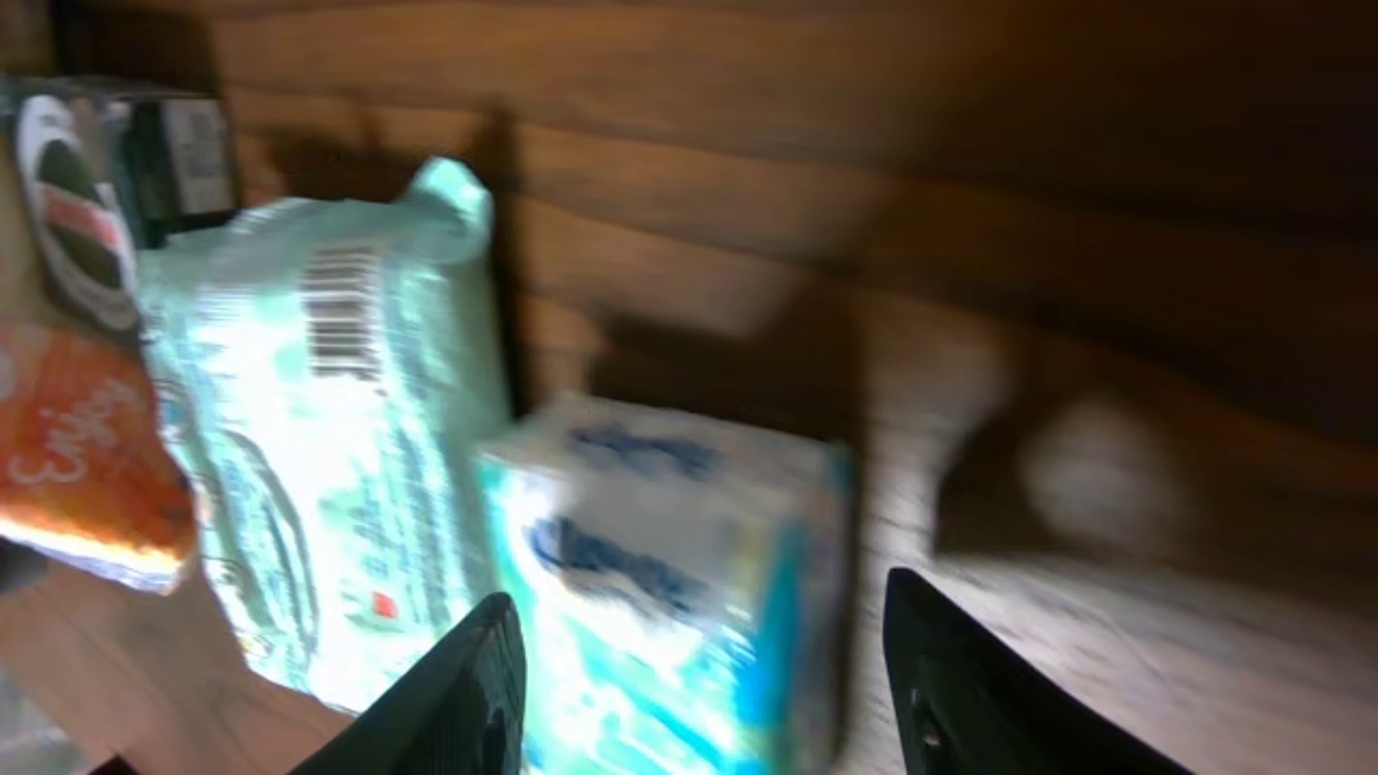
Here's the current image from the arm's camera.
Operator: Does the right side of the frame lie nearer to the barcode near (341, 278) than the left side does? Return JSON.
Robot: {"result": "no"}
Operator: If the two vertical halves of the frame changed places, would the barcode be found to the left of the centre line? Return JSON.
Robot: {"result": "no"}
